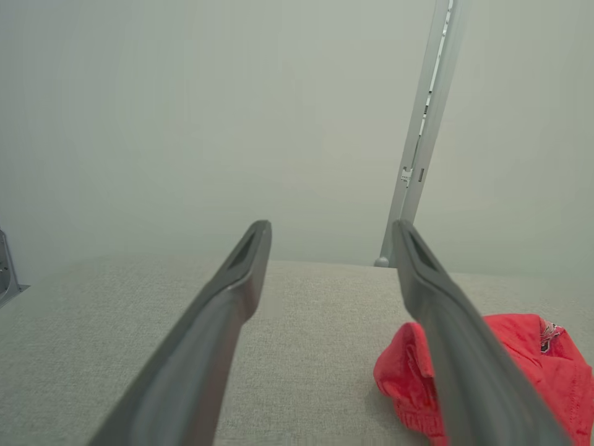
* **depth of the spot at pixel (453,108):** 69 cm
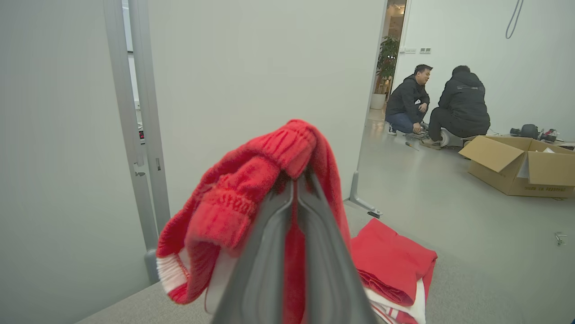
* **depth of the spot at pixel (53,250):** 46 cm
